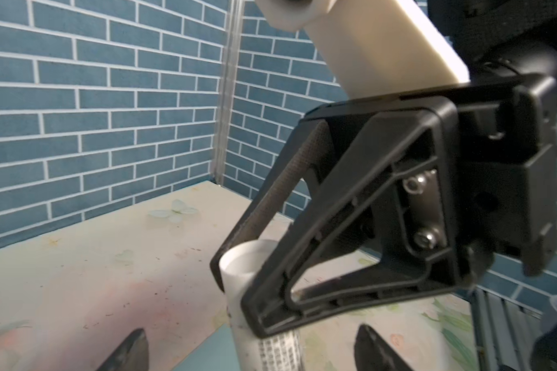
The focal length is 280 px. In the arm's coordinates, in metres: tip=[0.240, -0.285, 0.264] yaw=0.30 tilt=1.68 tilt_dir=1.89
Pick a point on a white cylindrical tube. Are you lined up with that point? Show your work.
White cylindrical tube: at (269, 358)
Where the gripper would land, going straight down: (246, 339)
Error right in the image ≈ 0.009 m
Error up in the image ≈ -0.001 m
Image right, in the arm's axes = (cos(yaw), sin(yaw)) = (cos(0.30), sin(0.30)) = (0.955, 0.296)
Image up, in the arm's axes = (-sin(yaw), cos(yaw)) = (-0.296, 0.955)
Move = error right · image right + error up · image up = 0.009 · (0.955, 0.296) + (-0.001) · (-0.296, 0.955) = (0.009, 0.002) m
New position = tip + move = (0.240, -0.285) + (0.009, 0.002) = (0.249, -0.283) m
Length of the move = √(0.009² + 0.002²) = 0.009 m
Lined up (within 0.02 m)? 0.009 < 0.02, so yes
